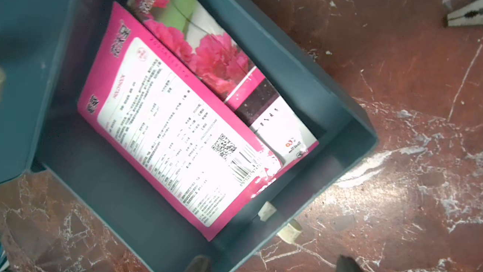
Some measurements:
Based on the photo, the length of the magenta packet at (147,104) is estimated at 17.1 cm.
